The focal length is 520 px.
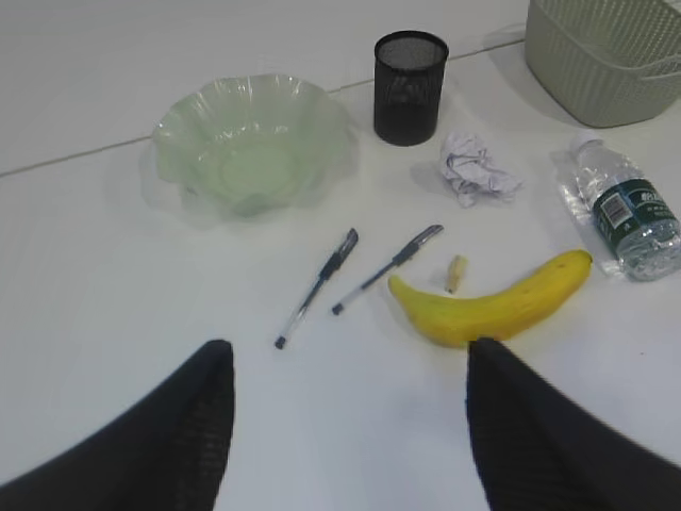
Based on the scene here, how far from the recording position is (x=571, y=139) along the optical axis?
23.85 inches

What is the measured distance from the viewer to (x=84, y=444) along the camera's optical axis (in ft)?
0.255

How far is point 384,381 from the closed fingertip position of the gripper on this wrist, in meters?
0.351

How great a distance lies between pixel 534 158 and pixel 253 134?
340 mm

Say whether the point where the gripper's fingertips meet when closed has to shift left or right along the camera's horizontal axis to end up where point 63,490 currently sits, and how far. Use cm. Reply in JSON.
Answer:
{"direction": "left", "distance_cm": 3.7}

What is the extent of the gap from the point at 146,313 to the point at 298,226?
0.577 feet

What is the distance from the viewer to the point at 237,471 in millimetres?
416

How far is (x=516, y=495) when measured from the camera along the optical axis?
0.091m

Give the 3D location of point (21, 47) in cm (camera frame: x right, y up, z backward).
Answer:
(-48.4, 28.8, -79.9)

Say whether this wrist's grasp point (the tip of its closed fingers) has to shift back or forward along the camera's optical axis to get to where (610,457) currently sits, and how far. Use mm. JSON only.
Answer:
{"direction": "back", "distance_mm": 47}

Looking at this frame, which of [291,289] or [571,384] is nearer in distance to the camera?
[571,384]

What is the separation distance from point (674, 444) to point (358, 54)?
60.3cm

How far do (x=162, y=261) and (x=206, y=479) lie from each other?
472mm

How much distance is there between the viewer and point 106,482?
67mm

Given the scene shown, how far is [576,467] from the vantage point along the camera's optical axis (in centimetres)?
7.0

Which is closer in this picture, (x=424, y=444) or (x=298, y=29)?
(x=424, y=444)

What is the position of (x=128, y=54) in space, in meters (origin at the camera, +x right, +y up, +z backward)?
(-0.315, 0.270, -0.780)

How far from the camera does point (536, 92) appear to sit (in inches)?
27.53

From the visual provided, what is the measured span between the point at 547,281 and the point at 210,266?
326mm

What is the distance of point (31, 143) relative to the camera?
2.179ft

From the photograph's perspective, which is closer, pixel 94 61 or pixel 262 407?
pixel 262 407

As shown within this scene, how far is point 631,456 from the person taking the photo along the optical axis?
0.242 ft

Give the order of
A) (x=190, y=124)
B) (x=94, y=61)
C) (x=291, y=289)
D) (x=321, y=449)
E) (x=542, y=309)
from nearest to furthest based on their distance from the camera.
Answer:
(x=321, y=449) → (x=542, y=309) → (x=291, y=289) → (x=190, y=124) → (x=94, y=61)

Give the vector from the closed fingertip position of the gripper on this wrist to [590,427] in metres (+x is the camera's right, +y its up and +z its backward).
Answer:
(0.036, 0.002, 0.039)

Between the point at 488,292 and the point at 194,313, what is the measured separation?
285 millimetres

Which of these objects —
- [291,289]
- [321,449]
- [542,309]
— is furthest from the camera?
[291,289]

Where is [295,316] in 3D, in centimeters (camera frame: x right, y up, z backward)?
(-4.4, -7.5, -49.8)
